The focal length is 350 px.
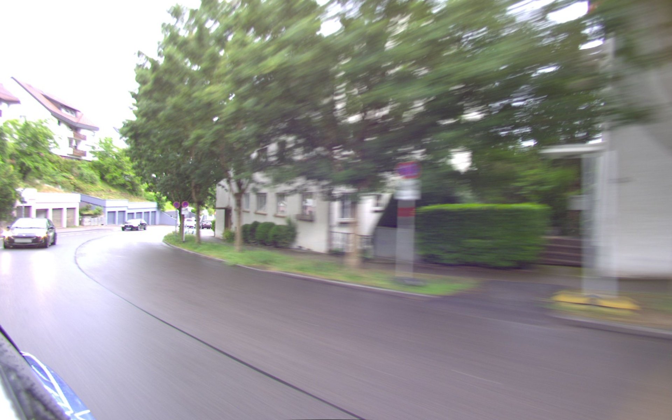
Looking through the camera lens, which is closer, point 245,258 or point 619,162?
point 619,162

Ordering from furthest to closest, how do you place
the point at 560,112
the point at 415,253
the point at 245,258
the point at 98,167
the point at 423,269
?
the point at 98,167, the point at 245,258, the point at 415,253, the point at 423,269, the point at 560,112

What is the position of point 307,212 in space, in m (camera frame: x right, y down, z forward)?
(-1.26, 0.21, 18.70)

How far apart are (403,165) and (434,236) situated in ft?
11.1

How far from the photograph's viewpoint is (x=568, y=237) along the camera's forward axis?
1125 centimetres

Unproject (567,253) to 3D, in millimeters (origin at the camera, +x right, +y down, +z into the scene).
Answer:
(7123, 1317, 10507)

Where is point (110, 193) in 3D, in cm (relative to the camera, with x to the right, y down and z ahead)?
(-3776, -266, 5989)

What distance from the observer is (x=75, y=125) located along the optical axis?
188 feet

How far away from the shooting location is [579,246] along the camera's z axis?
10.6 m

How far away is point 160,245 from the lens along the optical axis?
22.8 metres

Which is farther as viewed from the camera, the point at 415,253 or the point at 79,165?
the point at 79,165

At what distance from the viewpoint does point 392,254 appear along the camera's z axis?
41.9 ft

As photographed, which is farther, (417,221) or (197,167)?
(197,167)

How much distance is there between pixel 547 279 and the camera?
837 centimetres

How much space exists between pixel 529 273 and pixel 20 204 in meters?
38.3

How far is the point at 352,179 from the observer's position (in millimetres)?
9530

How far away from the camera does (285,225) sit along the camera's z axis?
1946cm

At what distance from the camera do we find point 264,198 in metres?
23.3

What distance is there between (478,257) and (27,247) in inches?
808

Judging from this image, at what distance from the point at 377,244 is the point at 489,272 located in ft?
14.3

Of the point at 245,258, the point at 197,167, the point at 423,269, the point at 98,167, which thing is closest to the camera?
the point at 423,269

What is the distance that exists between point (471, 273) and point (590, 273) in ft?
9.39

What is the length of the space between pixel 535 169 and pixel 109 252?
1940 centimetres
